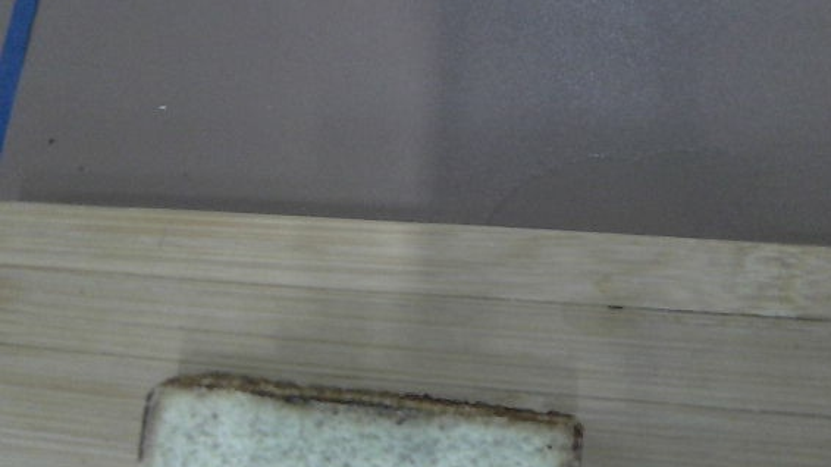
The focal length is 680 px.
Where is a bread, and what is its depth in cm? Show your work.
Pixel: (229, 439)
Edge pixels: (141, 439), (580, 439)
Apparent size = 580 − 141 = 439 px
Actual size ≈ 11.3 cm
Distance = focal length × actual size / apparent size = 680 × 11.3 / 439 = 17.5 cm
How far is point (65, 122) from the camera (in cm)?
23.5
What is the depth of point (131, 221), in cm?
20.5
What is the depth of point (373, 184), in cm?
21.5
